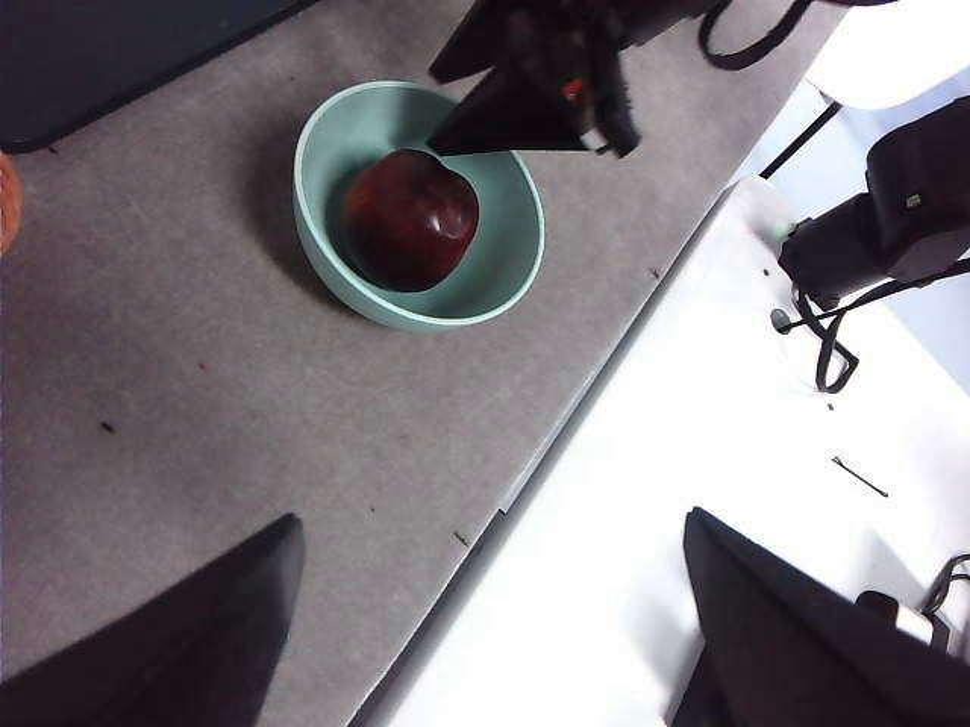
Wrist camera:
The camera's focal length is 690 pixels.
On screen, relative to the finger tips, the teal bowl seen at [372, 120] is higher.
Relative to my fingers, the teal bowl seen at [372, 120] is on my left.
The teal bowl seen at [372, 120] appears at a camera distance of 13 inches.
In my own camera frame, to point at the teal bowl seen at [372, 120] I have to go up.
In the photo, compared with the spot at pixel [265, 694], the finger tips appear higher.
